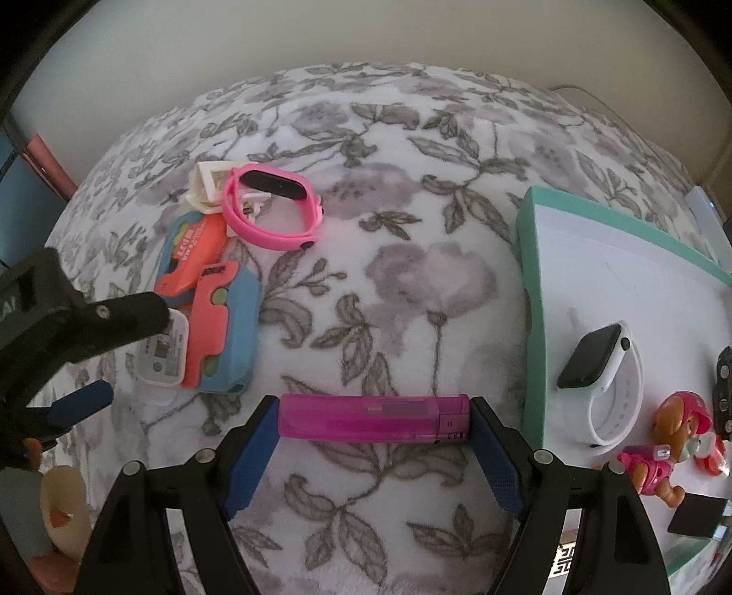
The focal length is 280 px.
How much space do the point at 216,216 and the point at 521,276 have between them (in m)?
0.184

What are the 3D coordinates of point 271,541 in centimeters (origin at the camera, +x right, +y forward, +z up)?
(-4.9, 10.1, -10.8)

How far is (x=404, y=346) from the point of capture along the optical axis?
0.130 meters

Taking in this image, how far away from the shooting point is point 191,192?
0.142 m

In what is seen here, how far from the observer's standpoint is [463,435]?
0.332 feet

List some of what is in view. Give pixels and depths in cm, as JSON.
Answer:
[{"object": "pink lighter", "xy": [373, 419], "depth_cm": 10.2}, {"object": "white smartwatch", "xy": [599, 367], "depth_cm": 8.3}, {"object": "teal-rimmed white tray", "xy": [530, 255], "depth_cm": 11.7}, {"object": "wristband", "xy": [269, 215], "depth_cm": 16.8}]

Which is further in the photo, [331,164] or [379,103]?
[379,103]

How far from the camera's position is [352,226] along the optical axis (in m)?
0.157

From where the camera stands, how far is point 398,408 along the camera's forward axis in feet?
0.339

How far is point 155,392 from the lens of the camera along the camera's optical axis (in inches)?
5.25

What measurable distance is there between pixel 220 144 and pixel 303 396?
0.809 feet

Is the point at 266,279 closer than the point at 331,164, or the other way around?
the point at 266,279

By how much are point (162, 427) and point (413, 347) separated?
6.01 inches

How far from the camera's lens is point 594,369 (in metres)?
0.085

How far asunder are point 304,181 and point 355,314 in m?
0.086

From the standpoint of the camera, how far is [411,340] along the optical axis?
5.14 inches

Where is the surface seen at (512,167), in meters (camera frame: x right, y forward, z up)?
(0.103, 0.164, 0.113)

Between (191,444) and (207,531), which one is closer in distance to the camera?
(207,531)
